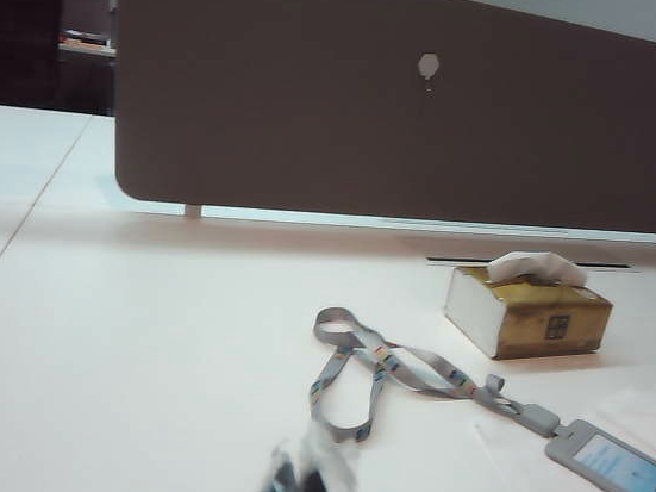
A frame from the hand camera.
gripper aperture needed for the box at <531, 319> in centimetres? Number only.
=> 7.8
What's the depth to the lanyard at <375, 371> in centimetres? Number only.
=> 47.0
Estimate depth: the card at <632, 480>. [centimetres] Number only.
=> 39.1
